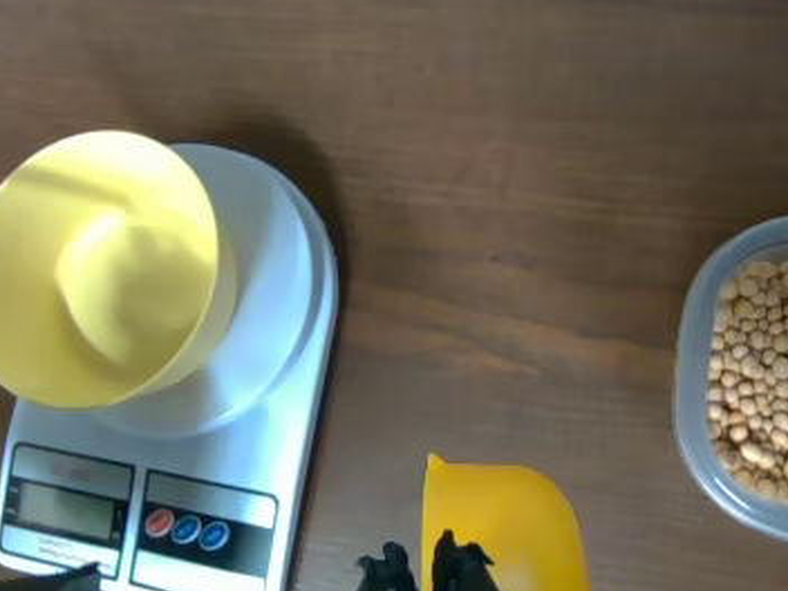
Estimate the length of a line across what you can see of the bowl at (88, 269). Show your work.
True size ≈ 11.4 cm
Edges: (44, 148), (138, 395)
Size in the image = sqrt((138 - 44)^2 + (395 - 148)^2) = 264 px
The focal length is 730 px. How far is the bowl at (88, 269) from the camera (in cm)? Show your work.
Distance from the camera = focal length * true size / size in the image = 730 * 11.4 / 264 = 31.5 cm
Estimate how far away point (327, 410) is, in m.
0.36
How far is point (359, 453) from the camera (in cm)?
34.9
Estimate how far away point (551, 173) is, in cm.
35.8
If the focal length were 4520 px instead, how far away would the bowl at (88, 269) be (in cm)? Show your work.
Distance from the camera = focal length * true size / size in the image = 4520 * 11.4 / 264 = 195.2 cm
